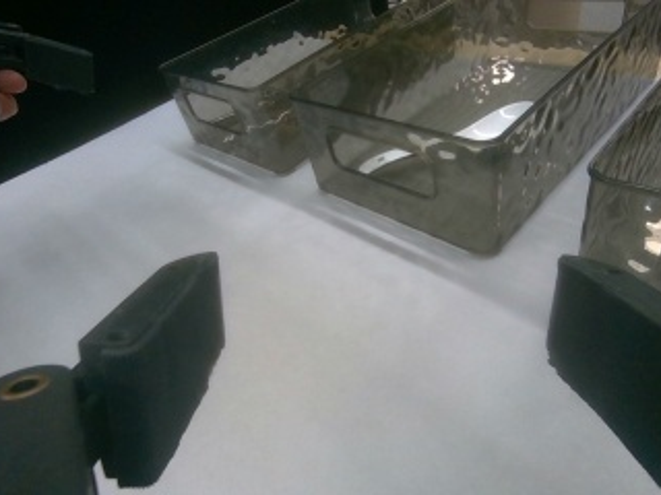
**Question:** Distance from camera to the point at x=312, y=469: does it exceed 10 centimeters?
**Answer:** yes

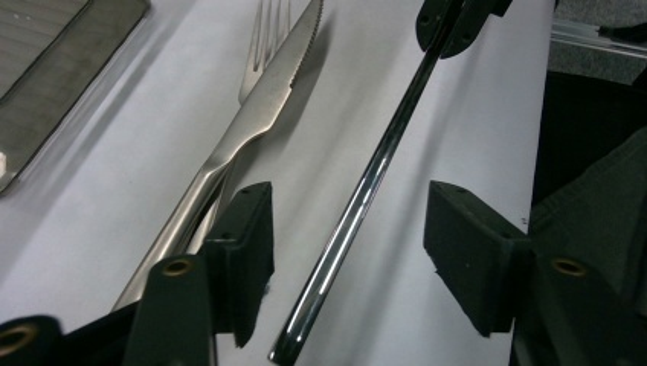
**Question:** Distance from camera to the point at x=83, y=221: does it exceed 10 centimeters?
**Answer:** yes

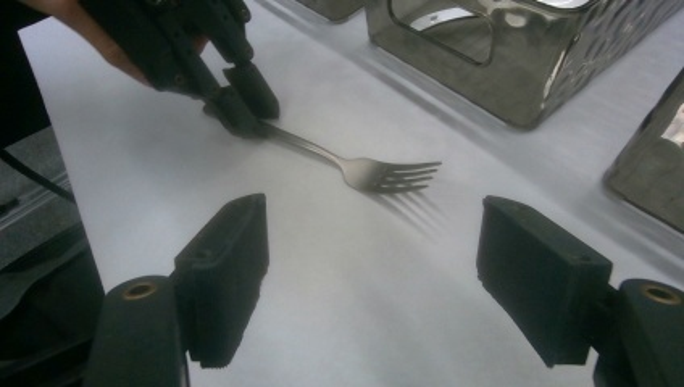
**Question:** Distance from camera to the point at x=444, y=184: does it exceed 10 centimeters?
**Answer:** yes

